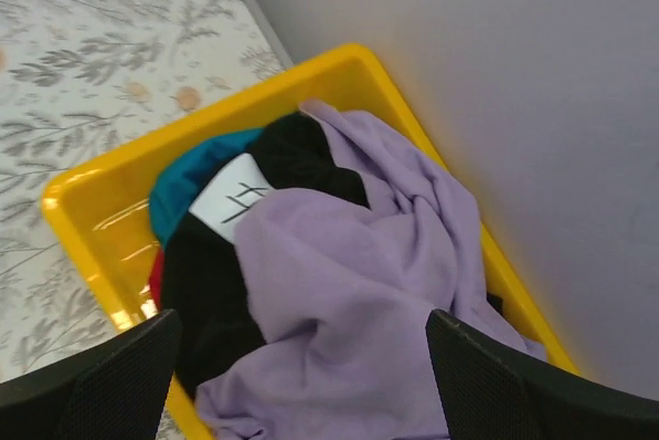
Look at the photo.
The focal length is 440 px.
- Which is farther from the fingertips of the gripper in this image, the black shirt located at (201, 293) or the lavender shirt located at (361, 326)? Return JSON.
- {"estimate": "black shirt"}
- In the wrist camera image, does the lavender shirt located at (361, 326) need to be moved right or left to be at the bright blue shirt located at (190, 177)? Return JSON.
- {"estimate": "left"}
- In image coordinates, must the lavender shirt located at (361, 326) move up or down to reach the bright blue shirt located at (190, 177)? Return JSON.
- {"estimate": "up"}
